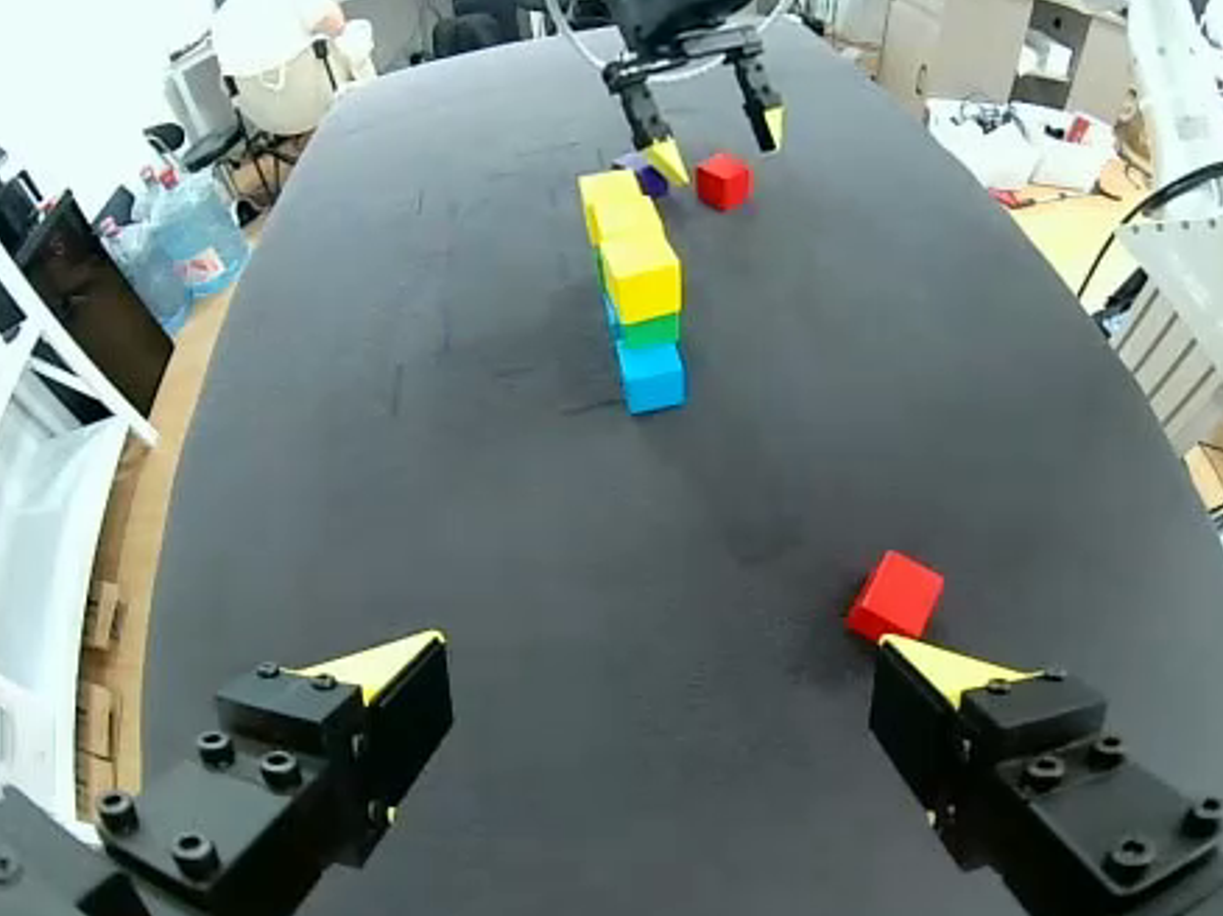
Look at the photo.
Prompt: If the red cube @ (900, 596) stays put, which way does the blue cube @ (651, 372) go to reach it, right or left?
Response: right

Prompt: With the red cube @ (900, 596) as reference, answer right or left: where is the yellow cube @ (640, 263) in the image?
Response: left

Prompt: At a 10 millimetres opening, is the yellow cube @ (640, 263) too wide for the gripper fingers?
Response: yes

Prompt: Which way, up or down in the image, would the red cube @ (900, 596) have to slide to end up at the yellow cube @ (640, 263)?
Response: up

Prompt: From what you can see on screen, is the blue cube @ (651, 372) up or down from the red cube @ (900, 596)?
Response: up

